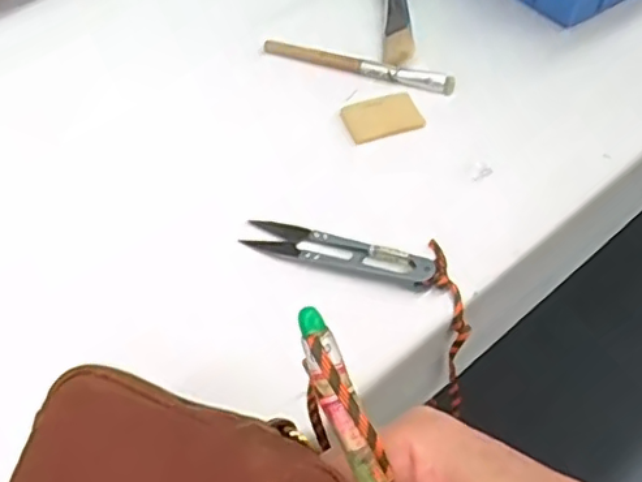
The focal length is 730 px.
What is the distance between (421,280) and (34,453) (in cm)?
20.5

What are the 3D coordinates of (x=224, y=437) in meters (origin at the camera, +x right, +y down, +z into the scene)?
(-0.033, 0.066, 0.245)

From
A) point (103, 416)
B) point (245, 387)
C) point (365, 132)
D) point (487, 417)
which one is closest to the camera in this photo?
point (103, 416)

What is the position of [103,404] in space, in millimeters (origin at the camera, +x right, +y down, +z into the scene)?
(-72, 54, 239)

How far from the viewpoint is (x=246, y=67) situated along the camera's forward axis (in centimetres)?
56.0

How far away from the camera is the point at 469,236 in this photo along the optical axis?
594 mm

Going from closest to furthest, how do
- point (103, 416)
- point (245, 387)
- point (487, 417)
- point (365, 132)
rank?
point (103, 416) < point (245, 387) < point (365, 132) < point (487, 417)

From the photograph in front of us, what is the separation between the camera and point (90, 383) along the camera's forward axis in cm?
24.3

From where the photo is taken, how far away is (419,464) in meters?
0.25

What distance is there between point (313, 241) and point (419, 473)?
16.2cm

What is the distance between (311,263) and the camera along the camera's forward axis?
0.38m

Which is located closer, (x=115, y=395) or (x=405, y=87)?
(x=115, y=395)

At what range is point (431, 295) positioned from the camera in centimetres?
37.1

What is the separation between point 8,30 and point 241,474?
0.43 metres

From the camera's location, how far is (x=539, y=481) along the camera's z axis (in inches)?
9.64

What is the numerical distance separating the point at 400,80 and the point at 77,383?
12.24 inches

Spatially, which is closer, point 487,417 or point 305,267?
point 305,267

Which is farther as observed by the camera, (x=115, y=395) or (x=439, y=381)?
(x=439, y=381)

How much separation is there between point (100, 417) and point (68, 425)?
10 mm

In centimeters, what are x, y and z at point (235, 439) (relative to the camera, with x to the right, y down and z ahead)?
(-2.9, 6.8, 24.7)

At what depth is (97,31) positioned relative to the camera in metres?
0.55

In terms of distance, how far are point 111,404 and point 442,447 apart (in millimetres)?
114

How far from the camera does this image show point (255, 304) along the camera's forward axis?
15.11 inches
